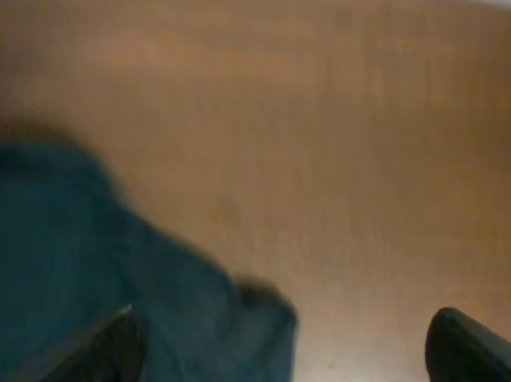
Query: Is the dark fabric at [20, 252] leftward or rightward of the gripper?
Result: left
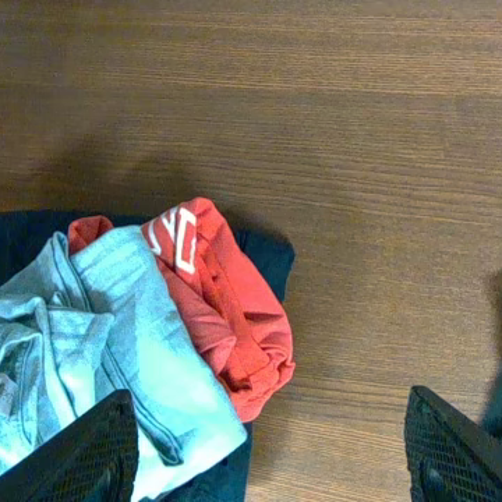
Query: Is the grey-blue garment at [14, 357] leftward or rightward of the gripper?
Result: left
